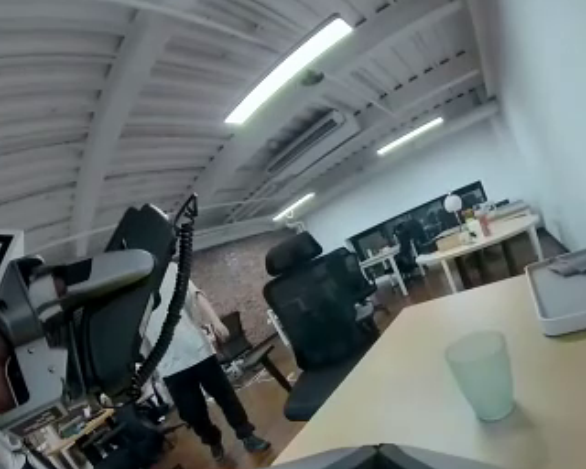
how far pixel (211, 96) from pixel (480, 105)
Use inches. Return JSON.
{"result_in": 172.9}
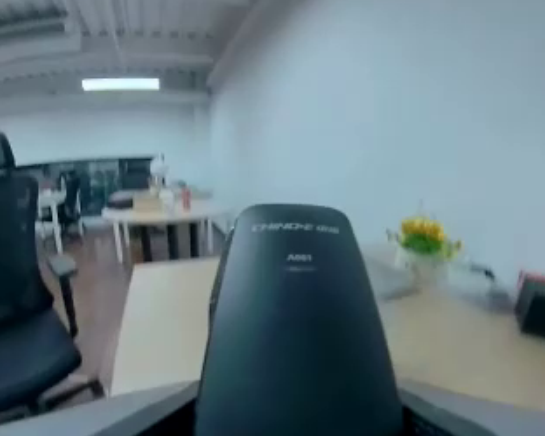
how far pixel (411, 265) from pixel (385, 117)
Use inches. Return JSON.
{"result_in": 28.8}
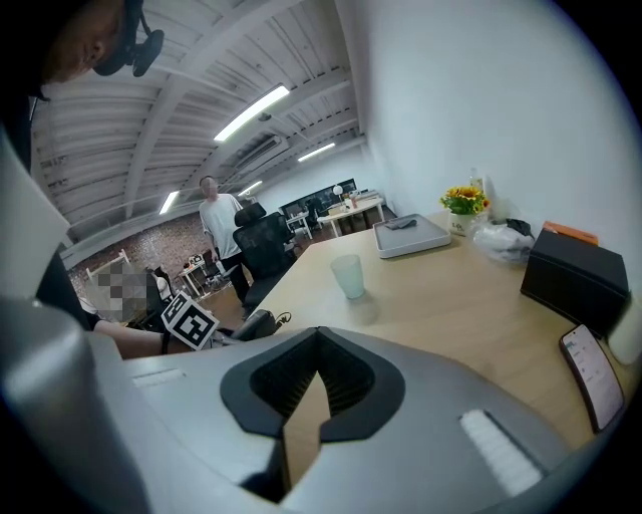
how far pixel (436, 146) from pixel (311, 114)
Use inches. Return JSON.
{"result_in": 133.6}
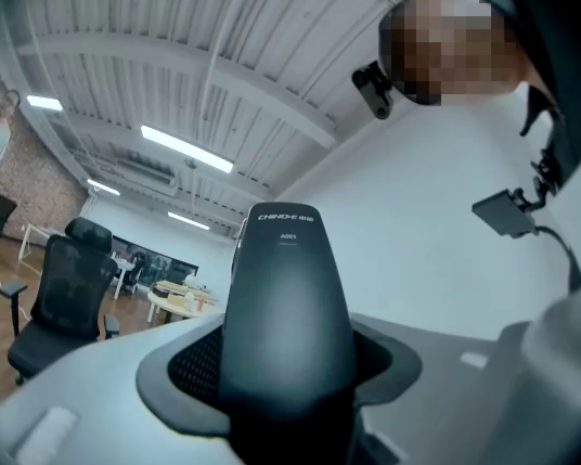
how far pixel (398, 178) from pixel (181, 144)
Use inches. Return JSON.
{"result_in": 81.2}
